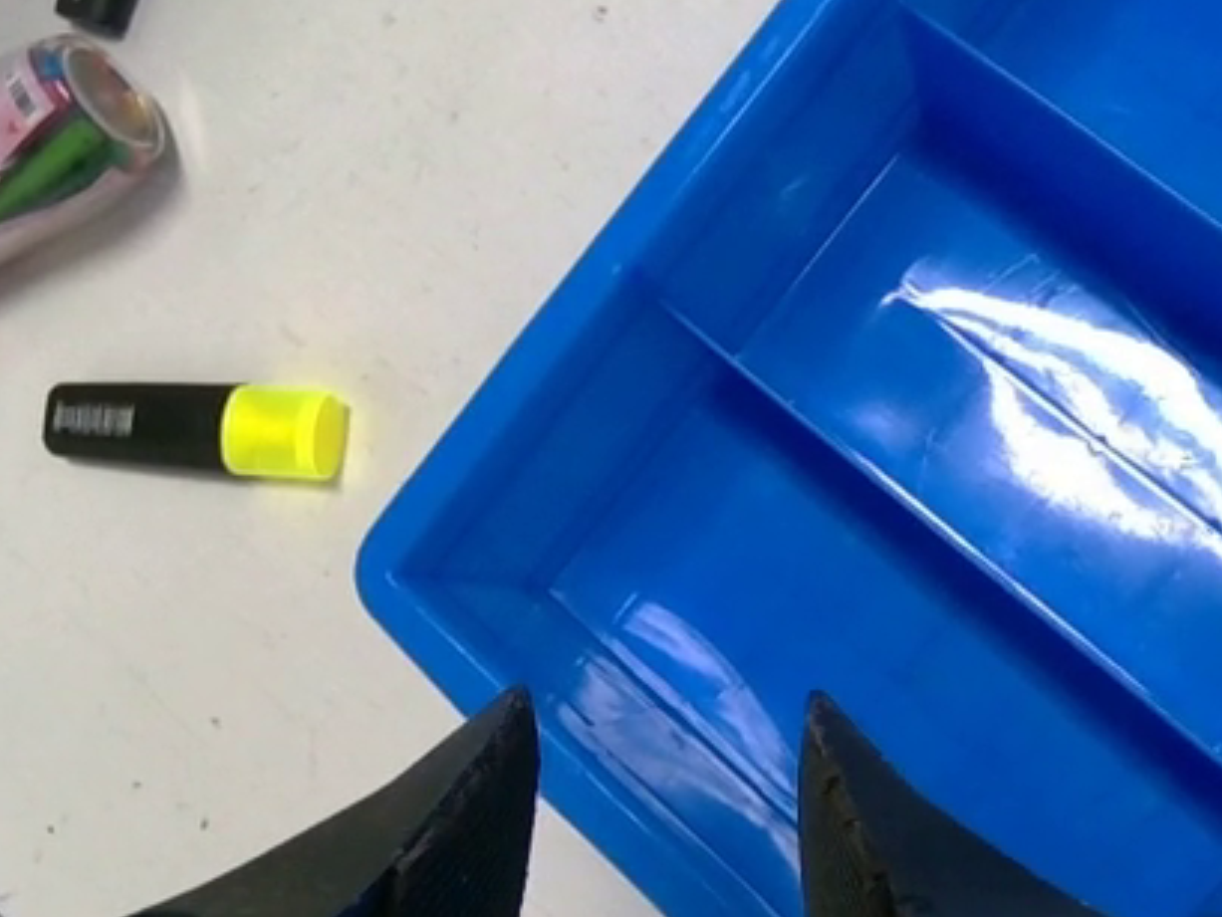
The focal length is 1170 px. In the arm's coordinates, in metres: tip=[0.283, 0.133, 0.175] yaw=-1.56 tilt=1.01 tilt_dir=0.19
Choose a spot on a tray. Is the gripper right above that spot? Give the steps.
Tray: pixel (1103, 422)
Where the gripper would land: (858, 712)
Offset right in the image ~ 0.062 m
Offset up in the image ~ 0.073 m
Image right, in the arm's axes = (cos(yaw), sin(yaw)) = (cos(-1.56), sin(-1.56)) = (0.011, -1.000)
Image up, in the arm's axes = (-sin(yaw), cos(yaw)) = (1.000, 0.011)
Move = offset right * image right + offset up * image up = 0.062 * (0.011, -1.000) + 0.073 * (1.000, 0.011) = (0.074, -0.061) m
Goal = tip + move = (0.283, 0.133) + (0.074, -0.061) = (0.357, 0.072) m
Length of the move = sqrt(0.074**2 + (-0.061)**2) = 0.096 m
Lined up (within 0.02 m)? 0.096 >= 0.02, so no
